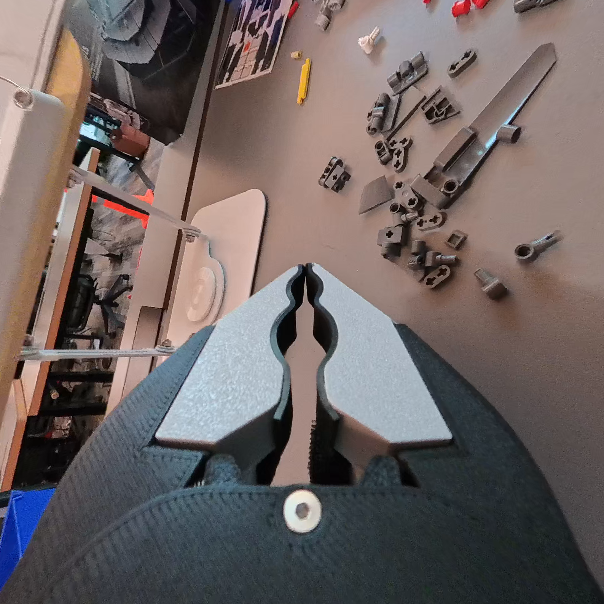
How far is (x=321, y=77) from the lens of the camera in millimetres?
272

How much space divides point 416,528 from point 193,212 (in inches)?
17.41

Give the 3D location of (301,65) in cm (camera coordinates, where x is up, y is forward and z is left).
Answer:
(23.4, 29.9, 0.0)

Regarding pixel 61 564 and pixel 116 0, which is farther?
pixel 116 0

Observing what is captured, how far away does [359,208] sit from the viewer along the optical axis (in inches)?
8.44

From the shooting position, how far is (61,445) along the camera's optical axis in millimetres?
3413

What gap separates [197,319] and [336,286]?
0.249 meters

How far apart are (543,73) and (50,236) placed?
1.011 feet

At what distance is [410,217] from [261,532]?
0.564ft

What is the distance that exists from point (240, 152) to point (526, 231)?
0.313m

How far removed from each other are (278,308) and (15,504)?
1.712 feet

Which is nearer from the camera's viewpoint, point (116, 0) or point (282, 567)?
point (282, 567)

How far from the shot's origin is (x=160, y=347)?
1.118 ft

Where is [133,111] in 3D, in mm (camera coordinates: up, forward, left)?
(297, 475, 261)

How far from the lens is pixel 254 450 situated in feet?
0.232

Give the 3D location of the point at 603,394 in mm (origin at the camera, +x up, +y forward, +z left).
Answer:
(-35, 114, -113)

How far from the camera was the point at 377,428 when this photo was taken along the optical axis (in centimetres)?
6.6

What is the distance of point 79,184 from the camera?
150.7 centimetres

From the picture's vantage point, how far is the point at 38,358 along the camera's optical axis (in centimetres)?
23.2

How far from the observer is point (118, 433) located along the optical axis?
0.066 meters
